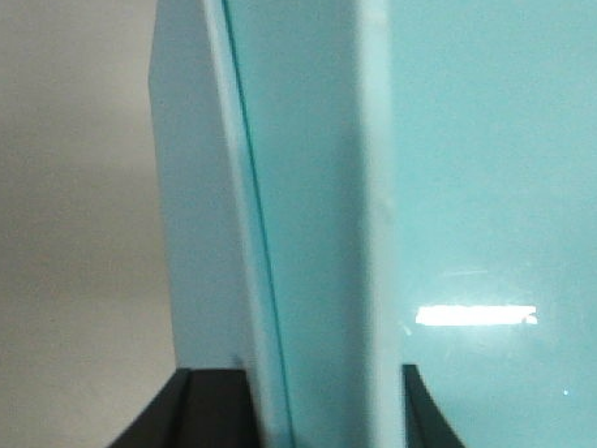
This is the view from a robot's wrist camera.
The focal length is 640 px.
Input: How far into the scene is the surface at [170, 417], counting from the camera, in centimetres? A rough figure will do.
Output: That's 9 centimetres.
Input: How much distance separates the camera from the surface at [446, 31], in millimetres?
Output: It's 197 millimetres away.
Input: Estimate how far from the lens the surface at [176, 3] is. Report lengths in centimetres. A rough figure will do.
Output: Close to 15 centimetres.
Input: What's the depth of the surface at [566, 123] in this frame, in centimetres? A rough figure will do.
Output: About 22 centimetres.
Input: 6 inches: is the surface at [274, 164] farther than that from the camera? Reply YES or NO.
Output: NO
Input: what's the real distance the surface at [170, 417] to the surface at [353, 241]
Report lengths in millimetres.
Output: The distance is about 39 millimetres.
